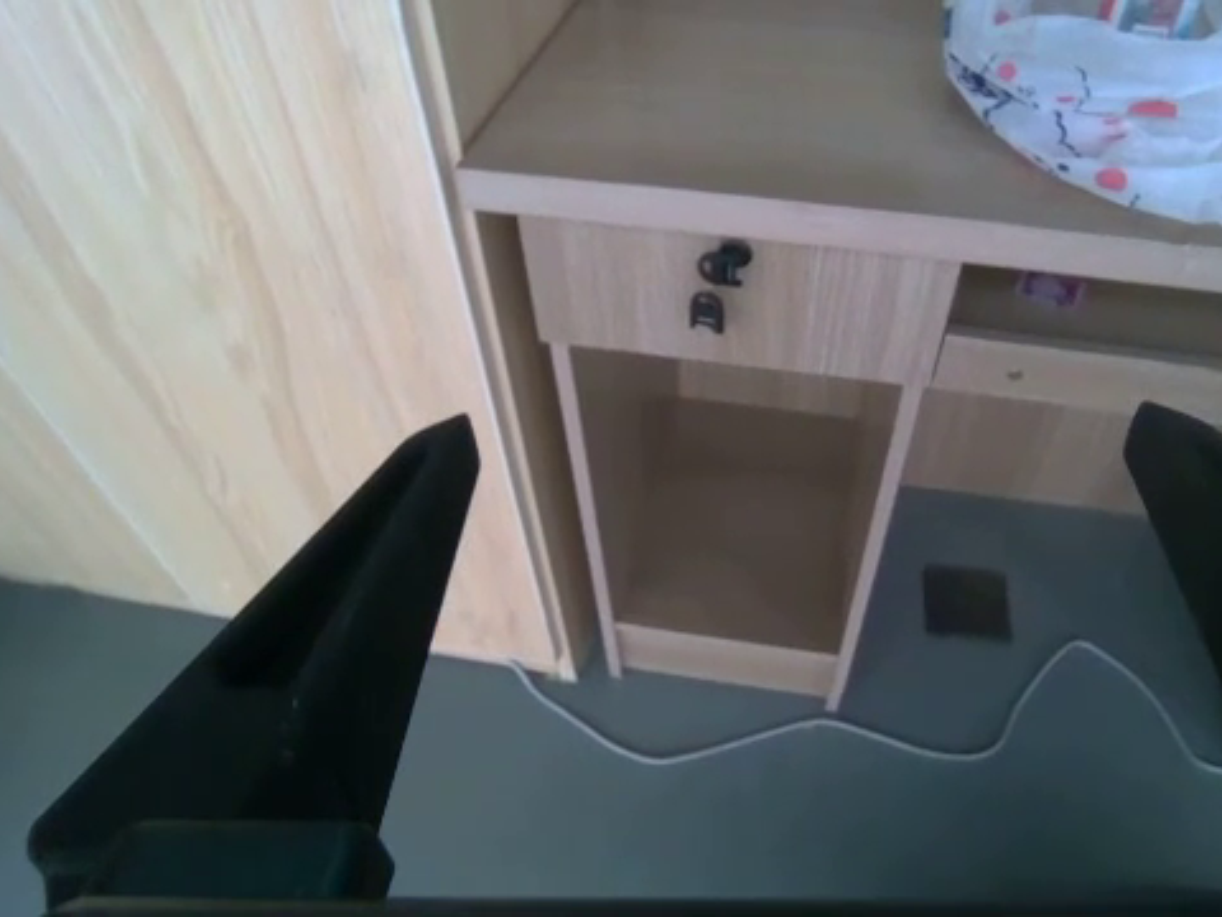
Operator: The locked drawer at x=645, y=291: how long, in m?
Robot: About 0.283 meters.
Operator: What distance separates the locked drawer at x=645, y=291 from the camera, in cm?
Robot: Around 57.7 centimeters.
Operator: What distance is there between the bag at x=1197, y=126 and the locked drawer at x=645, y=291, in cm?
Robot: 35.0 centimeters or so.
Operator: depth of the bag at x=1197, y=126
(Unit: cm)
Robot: The bag at x=1197, y=126 sits about 49.5 centimeters away.
